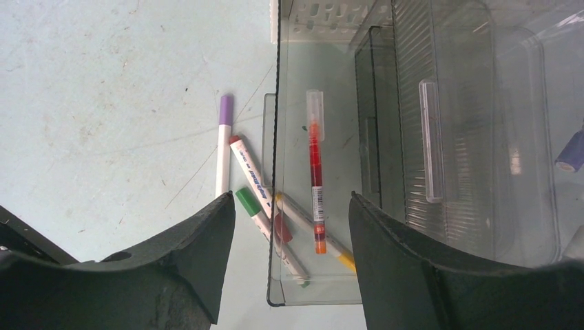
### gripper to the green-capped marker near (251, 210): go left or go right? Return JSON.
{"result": "left"}

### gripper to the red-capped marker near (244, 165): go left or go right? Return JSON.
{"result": "left"}

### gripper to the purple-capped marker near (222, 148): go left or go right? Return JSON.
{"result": "left"}

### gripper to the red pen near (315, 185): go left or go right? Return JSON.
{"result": "right"}

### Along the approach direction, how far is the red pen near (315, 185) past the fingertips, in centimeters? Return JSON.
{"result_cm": 6.5}

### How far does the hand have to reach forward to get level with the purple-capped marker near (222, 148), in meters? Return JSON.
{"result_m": 0.124}

